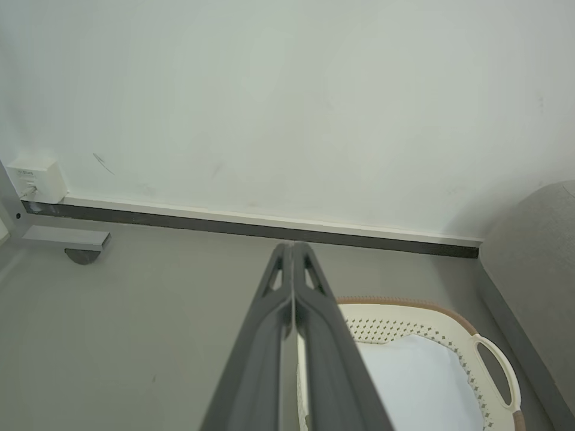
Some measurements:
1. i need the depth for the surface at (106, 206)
Approximately 72.0 centimetres.
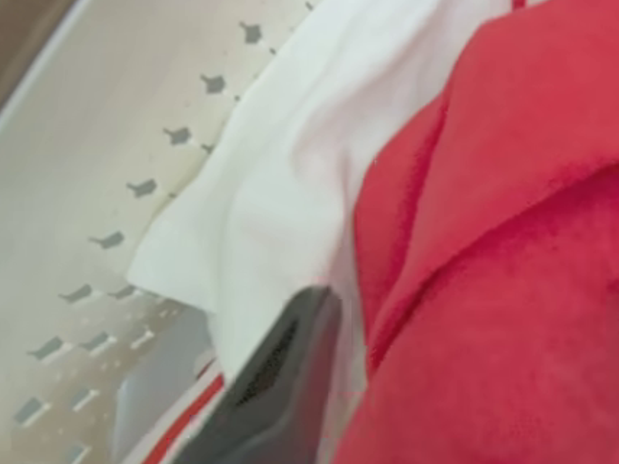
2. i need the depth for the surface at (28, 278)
Approximately 15.2 centimetres.
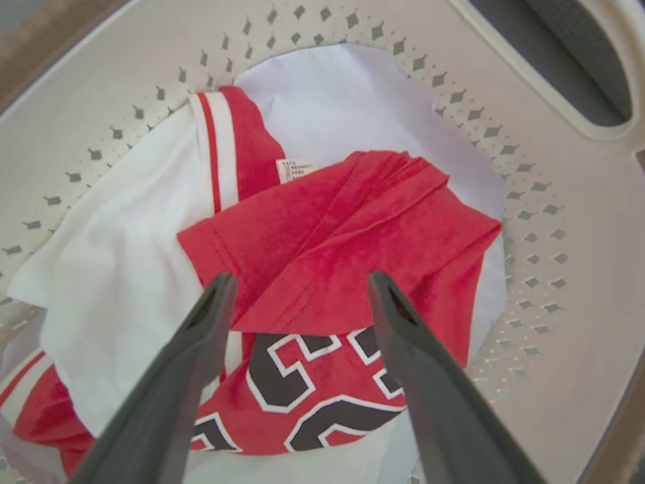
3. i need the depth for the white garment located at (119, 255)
Approximately 15.1 centimetres.
